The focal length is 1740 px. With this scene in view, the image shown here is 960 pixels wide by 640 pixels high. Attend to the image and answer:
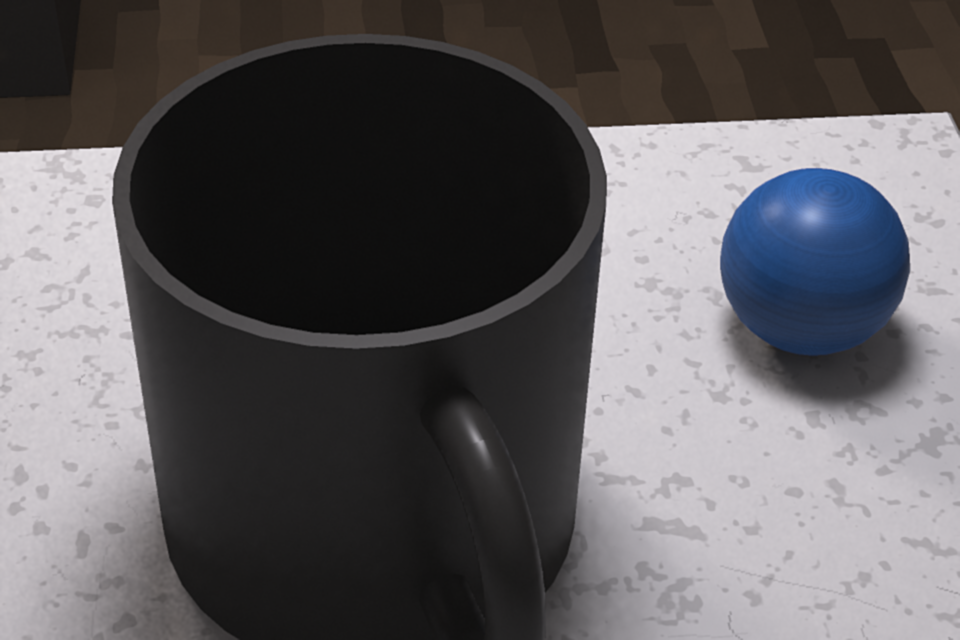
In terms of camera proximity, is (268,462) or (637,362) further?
(637,362)

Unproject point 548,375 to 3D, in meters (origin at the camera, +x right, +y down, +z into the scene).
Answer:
(0.012, 0.010, 0.304)

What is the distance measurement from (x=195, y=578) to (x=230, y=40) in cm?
169.5

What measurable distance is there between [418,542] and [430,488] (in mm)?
14

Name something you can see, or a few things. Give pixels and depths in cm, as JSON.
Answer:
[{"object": "mug", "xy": [358, 426], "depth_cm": 29.0}]

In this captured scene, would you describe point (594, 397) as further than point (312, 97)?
Yes

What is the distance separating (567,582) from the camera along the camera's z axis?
35.7 centimetres

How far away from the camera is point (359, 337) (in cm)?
27.9

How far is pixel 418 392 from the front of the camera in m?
0.287

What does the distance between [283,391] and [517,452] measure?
47 millimetres

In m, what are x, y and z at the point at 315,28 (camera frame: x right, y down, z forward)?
(-0.189, -0.336, 2.002)

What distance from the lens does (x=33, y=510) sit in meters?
0.367

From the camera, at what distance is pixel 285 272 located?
1.225 feet

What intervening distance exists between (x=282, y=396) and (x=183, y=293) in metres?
0.023

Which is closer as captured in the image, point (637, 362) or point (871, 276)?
point (871, 276)

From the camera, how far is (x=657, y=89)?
193.4 cm

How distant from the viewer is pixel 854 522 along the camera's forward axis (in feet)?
1.214

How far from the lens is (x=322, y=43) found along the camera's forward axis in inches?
13.30
